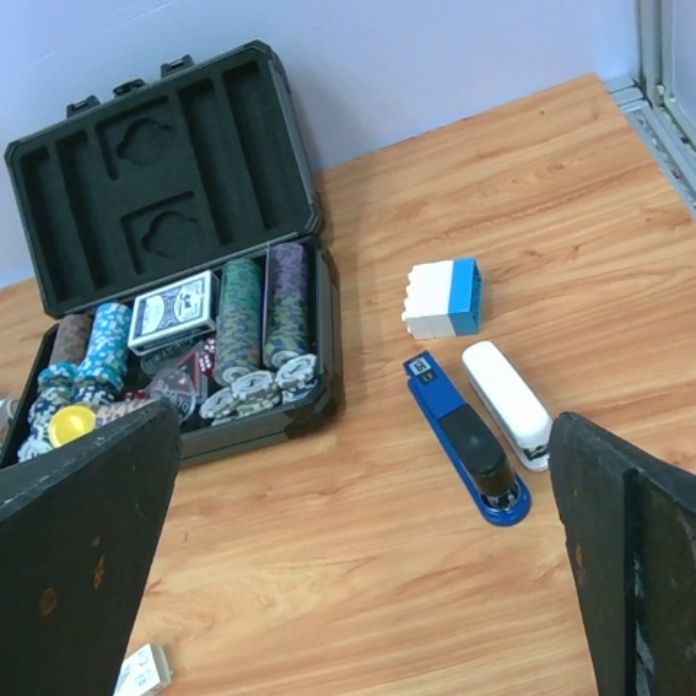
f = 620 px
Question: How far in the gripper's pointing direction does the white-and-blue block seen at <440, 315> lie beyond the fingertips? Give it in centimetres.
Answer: To be level with the white-and-blue block seen at <440, 315>, the gripper must still advance 27.7 centimetres.

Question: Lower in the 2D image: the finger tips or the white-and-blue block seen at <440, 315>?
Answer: In the 2D image, the finger tips appear lower than the white-and-blue block seen at <440, 315>.

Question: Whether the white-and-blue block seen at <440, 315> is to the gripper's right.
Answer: yes

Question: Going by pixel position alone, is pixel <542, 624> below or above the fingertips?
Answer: Pixel <542, 624> appears below the fingertips in the shot.

